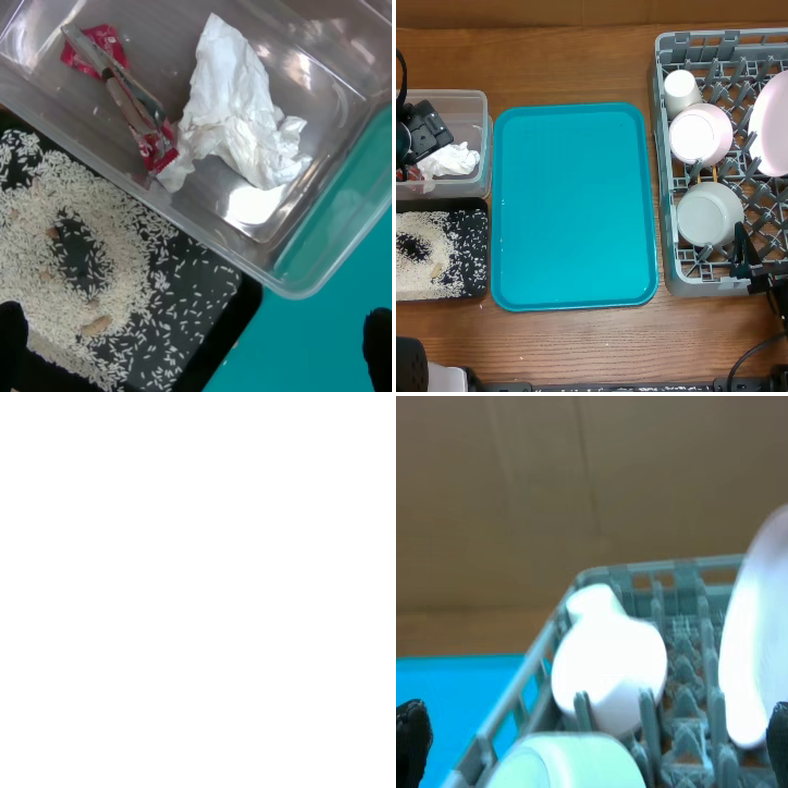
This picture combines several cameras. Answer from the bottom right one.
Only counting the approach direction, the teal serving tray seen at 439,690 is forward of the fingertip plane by 30.2 cm.
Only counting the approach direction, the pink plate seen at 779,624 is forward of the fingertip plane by 17.5 cm.
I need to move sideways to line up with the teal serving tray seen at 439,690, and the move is 21.6 cm to the left.
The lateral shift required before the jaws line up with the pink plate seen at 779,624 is 14.5 cm to the right.
